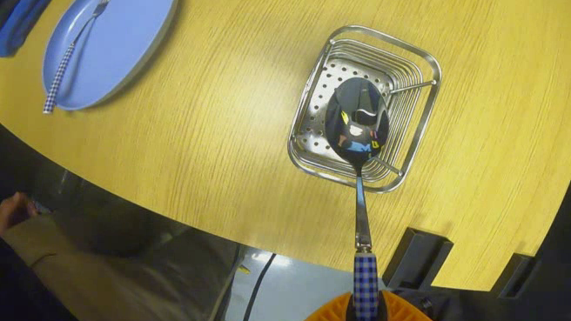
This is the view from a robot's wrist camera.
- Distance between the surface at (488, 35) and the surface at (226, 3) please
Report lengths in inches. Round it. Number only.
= 11
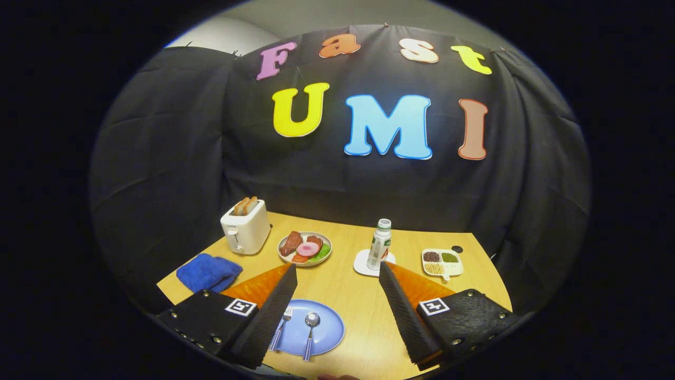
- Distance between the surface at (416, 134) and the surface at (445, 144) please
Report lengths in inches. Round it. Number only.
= 5
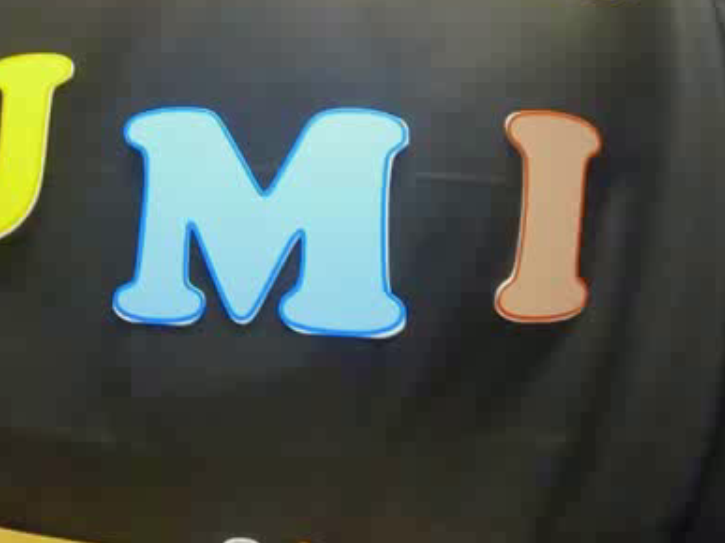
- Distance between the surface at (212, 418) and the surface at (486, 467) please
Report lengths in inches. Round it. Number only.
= 15
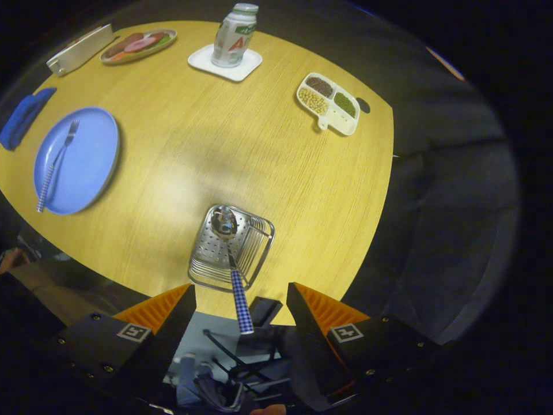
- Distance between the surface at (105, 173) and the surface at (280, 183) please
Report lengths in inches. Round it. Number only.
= 11
